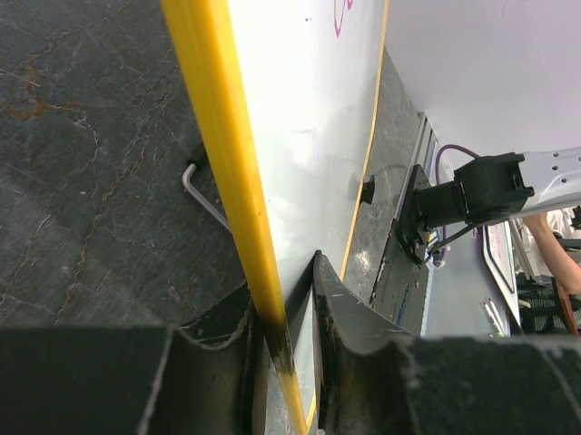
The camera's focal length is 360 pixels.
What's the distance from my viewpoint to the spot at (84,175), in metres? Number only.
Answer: 0.185
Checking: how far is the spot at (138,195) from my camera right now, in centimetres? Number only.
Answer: 20.5
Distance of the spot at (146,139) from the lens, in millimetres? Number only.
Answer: 219
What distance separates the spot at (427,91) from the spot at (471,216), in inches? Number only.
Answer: 14.1
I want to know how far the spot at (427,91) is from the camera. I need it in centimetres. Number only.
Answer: 72.9
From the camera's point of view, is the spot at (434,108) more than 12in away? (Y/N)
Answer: Y.
